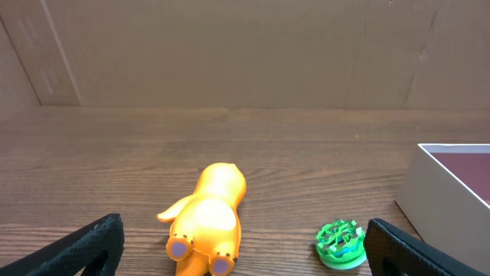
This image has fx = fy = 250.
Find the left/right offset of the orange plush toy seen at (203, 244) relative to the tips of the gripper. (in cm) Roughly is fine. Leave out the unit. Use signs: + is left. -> +4
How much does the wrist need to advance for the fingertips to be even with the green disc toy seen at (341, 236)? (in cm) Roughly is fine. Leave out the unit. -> 11
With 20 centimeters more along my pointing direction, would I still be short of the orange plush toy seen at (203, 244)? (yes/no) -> No.
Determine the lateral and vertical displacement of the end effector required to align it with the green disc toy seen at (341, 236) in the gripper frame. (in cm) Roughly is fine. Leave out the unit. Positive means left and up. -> (-10, -12)
